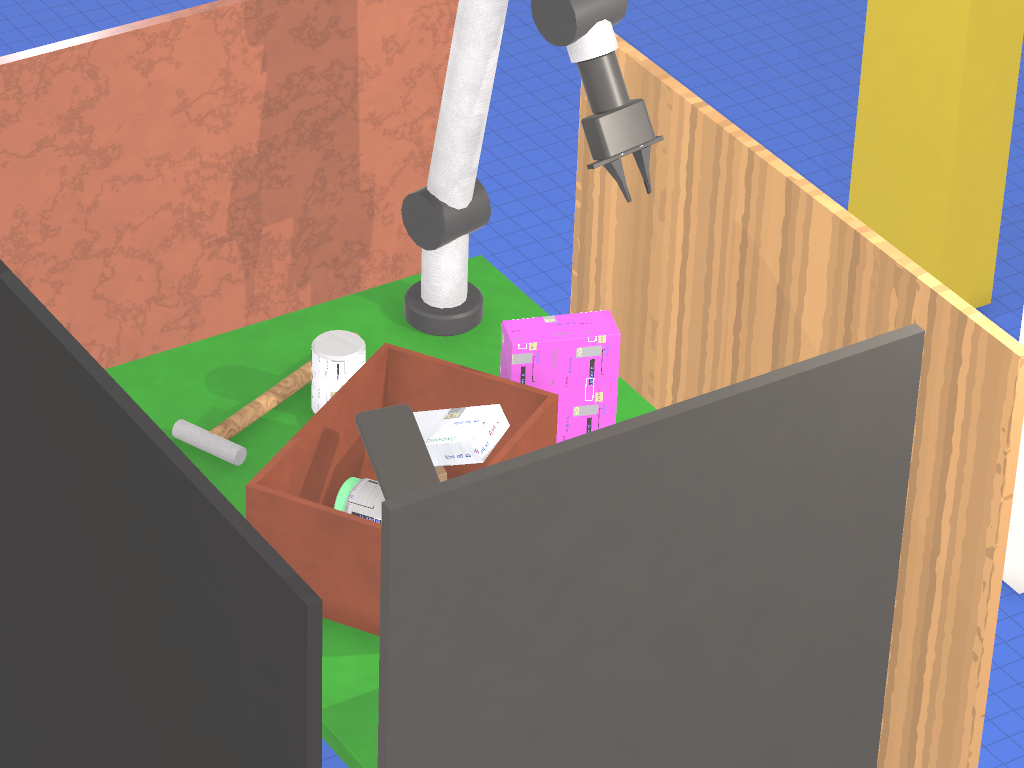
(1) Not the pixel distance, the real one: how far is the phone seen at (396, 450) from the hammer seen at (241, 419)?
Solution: About 0.36m apart.
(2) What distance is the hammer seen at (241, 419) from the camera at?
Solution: Close to 5.17m.
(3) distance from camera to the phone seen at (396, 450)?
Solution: Looks like 4.90m.
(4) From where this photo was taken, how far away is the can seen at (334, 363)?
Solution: Depth: 5.15m.
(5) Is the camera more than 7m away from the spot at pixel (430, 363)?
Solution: No.
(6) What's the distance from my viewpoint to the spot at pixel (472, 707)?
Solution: About 4.55m from the camera.
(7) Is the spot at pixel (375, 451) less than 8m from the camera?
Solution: Yes.
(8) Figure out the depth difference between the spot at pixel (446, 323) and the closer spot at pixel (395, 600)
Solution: Approximately 1.00m.
